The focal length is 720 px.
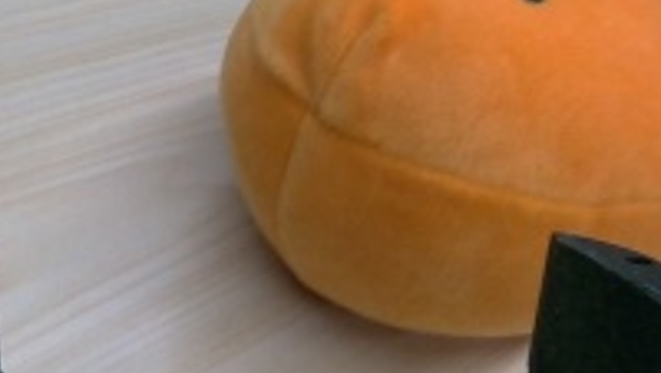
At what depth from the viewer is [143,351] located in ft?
0.569

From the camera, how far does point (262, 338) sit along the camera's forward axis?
7.36 inches

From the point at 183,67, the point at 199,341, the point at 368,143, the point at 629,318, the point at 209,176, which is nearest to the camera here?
the point at 629,318

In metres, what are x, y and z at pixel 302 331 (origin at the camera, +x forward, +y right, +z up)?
(0.193, -0.008, -0.039)

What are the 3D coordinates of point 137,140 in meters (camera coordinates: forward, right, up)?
(0.229, -0.063, 0.015)

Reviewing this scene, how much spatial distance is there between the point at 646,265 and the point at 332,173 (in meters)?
0.079

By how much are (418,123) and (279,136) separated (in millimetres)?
33

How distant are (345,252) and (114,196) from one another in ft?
0.260

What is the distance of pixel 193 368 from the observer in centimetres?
17.4

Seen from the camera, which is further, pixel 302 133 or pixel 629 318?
pixel 302 133

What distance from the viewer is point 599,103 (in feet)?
0.530

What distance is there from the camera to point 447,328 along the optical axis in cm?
17.8

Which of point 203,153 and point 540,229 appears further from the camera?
point 203,153

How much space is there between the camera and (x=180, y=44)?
0.902 ft

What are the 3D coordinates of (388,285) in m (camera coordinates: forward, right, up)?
(0.171, 0.013, -0.023)

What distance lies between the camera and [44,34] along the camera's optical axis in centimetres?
25.7

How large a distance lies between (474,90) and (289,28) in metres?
0.043

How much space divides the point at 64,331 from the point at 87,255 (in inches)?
1.02

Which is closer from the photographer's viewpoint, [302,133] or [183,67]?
[302,133]

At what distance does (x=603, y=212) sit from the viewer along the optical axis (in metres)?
0.164

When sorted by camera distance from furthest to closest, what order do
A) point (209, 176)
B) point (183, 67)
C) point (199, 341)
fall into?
point (183, 67) → point (209, 176) → point (199, 341)

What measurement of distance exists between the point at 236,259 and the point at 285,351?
0.106 feet

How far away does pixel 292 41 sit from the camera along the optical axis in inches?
6.51
